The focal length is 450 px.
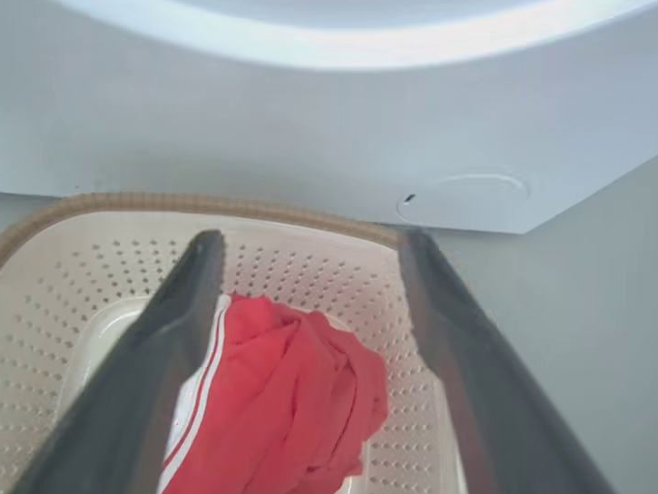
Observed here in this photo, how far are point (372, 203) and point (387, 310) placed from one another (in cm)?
10.3

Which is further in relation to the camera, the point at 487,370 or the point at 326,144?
the point at 326,144

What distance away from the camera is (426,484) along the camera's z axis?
0.305 m

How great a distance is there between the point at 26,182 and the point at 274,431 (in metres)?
0.299

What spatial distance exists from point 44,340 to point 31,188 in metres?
0.142

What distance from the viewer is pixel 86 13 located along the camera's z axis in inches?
8.38

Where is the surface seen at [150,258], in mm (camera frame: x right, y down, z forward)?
(-140, 9, 348)

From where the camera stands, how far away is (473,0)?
23.0 centimetres

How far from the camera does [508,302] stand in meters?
0.496

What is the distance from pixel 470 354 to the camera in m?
0.074

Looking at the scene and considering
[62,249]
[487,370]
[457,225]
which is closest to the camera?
[487,370]

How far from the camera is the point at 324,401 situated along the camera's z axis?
272 mm

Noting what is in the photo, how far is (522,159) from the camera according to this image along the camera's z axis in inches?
13.58

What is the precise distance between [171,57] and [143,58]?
16 mm

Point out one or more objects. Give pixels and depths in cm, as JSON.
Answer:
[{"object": "clothes", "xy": [278, 419], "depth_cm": 26.8}]

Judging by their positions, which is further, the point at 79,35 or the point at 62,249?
the point at 62,249

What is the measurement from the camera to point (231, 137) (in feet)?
1.027

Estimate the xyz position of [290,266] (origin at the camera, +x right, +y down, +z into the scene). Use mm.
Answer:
(-30, 15, 353)
